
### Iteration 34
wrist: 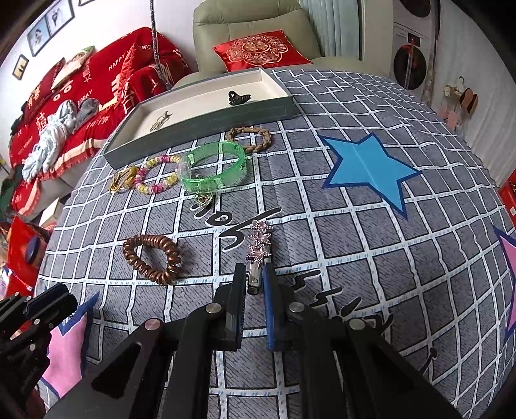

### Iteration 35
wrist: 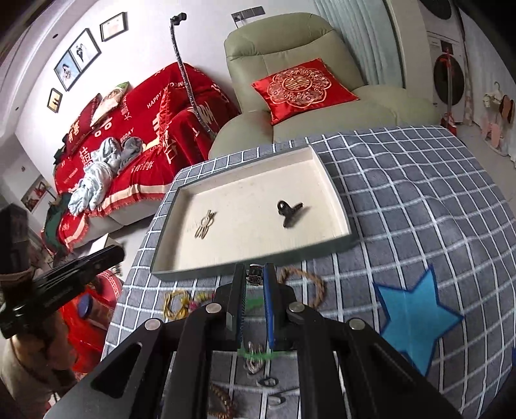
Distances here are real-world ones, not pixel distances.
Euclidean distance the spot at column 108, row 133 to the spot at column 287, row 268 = 75 in.
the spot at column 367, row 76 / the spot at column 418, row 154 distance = 40 in.

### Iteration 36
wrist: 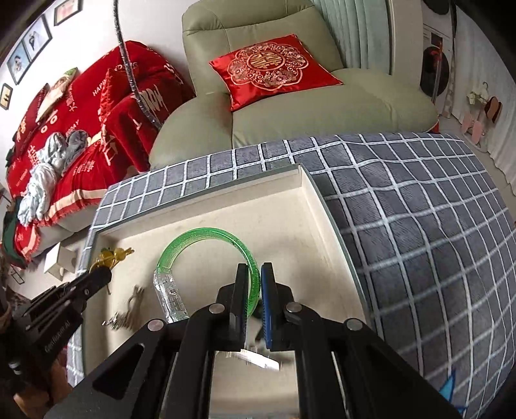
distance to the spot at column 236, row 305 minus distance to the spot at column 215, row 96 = -24 in.
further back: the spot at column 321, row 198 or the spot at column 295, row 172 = The spot at column 295, row 172.
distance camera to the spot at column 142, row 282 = 8 in.

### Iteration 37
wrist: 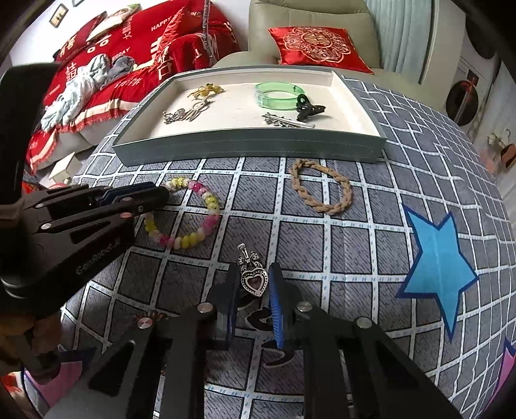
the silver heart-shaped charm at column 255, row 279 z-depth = 5 in.

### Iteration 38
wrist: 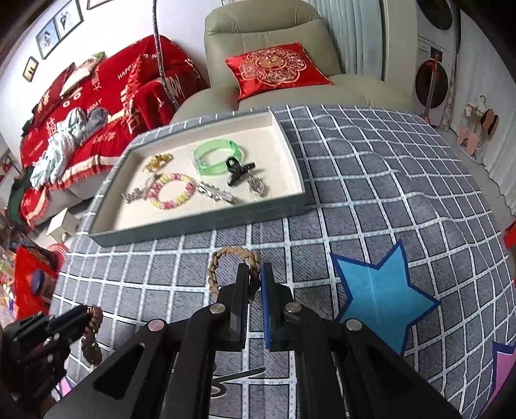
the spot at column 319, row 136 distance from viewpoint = 11 in.
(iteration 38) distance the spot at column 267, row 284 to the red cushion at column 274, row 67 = 36 in.
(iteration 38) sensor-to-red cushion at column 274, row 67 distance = 27 in.
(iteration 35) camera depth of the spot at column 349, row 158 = 13 in.
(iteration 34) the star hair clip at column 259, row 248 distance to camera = 6 in.
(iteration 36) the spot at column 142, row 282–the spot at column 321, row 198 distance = 8 in.
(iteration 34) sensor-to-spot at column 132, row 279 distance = 6 in.
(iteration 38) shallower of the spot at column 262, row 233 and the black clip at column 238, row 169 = The spot at column 262, row 233.
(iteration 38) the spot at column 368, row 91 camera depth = 22 in.
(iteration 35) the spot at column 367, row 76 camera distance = 32 in.
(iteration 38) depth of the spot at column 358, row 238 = 7 in.
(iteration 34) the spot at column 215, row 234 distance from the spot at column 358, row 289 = 5 in.
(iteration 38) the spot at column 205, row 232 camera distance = 9 in.
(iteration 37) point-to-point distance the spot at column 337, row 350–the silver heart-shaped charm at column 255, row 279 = 3 in.
